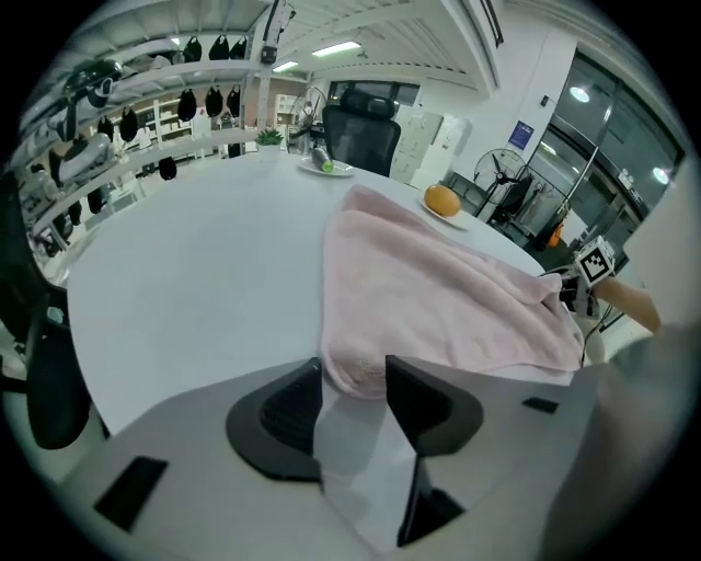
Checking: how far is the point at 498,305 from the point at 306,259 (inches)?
9.6
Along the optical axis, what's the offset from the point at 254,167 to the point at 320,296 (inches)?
-6.8
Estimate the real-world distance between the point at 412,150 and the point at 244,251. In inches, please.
141.6
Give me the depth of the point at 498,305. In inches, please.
6.7
